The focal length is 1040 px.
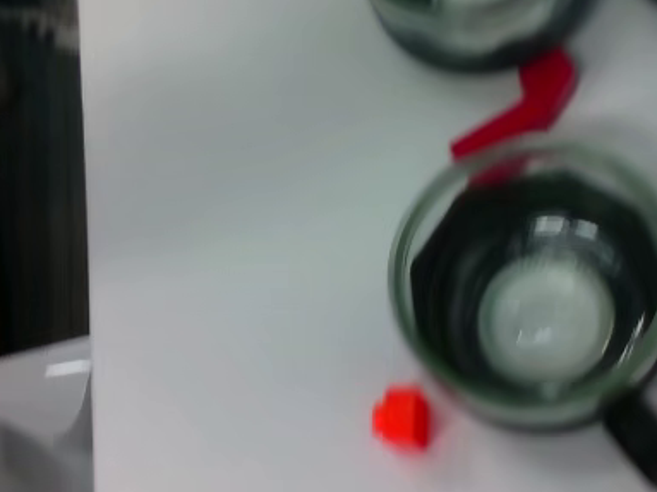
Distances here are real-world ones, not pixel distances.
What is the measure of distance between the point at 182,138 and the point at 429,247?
116 millimetres

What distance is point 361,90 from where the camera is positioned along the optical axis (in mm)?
361

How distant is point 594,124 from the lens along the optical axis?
0.331 m

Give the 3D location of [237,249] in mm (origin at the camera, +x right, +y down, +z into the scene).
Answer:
(-31, 1, 354)

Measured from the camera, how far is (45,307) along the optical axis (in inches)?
53.19

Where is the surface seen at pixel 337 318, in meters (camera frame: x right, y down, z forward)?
(0.003, 0.023, 0.336)

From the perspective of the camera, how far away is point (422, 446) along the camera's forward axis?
308 mm

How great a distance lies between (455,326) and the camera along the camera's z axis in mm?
311

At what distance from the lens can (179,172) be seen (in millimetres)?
372

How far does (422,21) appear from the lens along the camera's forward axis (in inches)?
12.42

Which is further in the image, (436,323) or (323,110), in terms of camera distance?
(323,110)

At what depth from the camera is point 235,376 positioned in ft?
1.112

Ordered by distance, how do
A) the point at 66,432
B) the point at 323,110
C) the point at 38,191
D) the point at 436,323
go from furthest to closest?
the point at 38,191 → the point at 66,432 → the point at 323,110 → the point at 436,323

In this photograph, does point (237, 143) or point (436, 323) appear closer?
point (436, 323)

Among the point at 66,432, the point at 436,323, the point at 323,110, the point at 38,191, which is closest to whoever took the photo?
the point at 436,323

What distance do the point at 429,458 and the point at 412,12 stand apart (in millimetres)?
135

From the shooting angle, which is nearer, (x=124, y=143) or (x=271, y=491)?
(x=271, y=491)

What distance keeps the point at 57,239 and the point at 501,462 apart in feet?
3.777

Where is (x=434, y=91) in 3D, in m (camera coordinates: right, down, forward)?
(0.036, -0.053, 0.352)

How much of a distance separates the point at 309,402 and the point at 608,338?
94 mm

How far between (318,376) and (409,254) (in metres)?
0.056

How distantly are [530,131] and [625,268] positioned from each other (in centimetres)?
5.9

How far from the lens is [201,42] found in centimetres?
38.8
